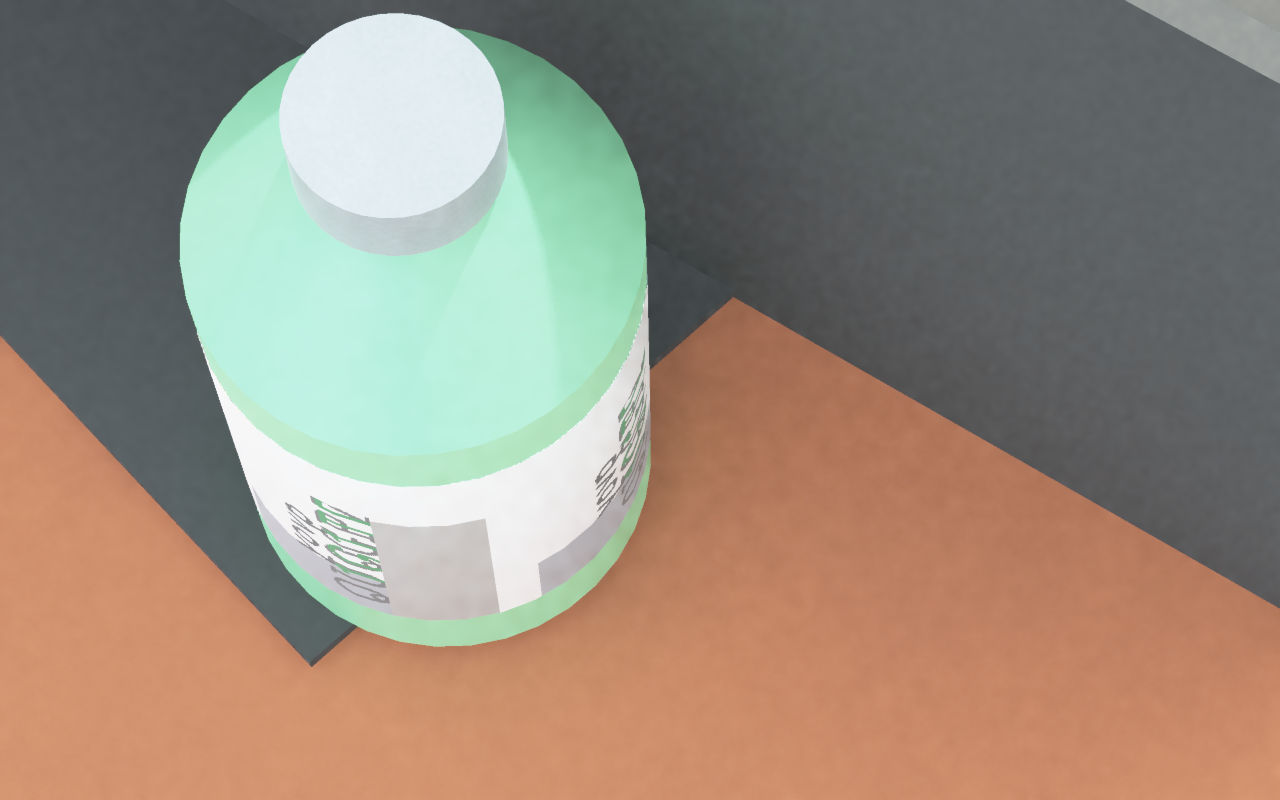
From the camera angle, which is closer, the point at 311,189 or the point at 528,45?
the point at 311,189

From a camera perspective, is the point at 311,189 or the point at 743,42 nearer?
the point at 311,189

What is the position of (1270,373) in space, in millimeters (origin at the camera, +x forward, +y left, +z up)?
(529, -91, 4)

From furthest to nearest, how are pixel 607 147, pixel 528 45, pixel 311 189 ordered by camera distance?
1. pixel 528 45
2. pixel 607 147
3. pixel 311 189

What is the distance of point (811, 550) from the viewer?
2.006ft

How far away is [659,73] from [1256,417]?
0.10 m

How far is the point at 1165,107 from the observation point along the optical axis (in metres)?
0.48

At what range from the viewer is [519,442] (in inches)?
20.51

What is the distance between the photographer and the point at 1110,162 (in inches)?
19.66

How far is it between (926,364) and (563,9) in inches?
3.54

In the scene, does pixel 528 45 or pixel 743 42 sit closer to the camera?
pixel 743 42

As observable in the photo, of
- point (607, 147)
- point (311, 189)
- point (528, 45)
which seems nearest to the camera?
point (311, 189)

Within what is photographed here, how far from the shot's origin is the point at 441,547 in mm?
554

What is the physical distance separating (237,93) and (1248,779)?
0.686ft

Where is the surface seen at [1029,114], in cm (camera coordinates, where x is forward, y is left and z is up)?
(50.1, -5.3, 3.9)

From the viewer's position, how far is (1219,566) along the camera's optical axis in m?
0.61

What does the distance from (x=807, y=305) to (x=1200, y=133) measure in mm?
143

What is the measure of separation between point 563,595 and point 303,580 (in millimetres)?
43

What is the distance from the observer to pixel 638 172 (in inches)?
23.73

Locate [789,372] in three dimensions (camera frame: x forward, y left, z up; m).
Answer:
(0.623, -0.025, 0.005)

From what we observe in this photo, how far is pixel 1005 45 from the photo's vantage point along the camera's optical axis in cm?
48.7

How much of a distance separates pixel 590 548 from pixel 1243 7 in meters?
0.16

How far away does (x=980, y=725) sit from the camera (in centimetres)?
60.1
